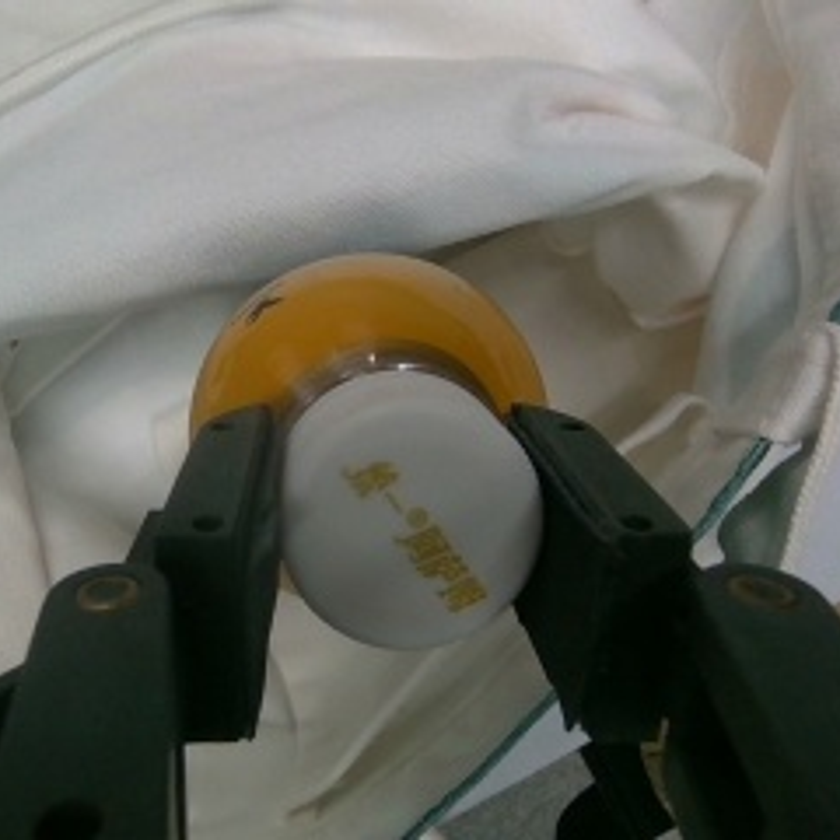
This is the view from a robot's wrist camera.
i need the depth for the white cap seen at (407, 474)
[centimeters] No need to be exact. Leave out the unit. 9
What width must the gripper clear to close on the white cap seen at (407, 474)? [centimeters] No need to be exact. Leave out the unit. 3
